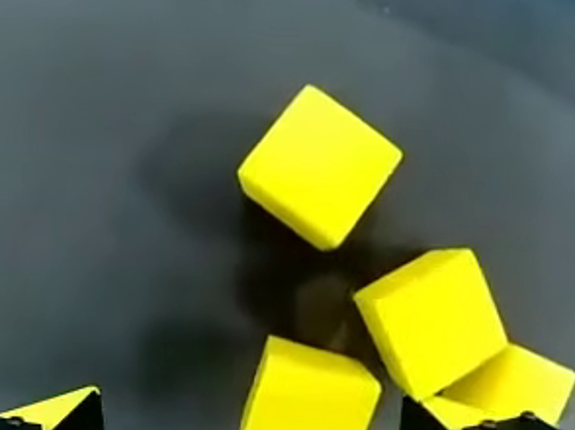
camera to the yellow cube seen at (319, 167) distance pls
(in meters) 0.098 meters, roughly.
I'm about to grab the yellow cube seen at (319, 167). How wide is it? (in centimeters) 3.1 centimeters, roughly.
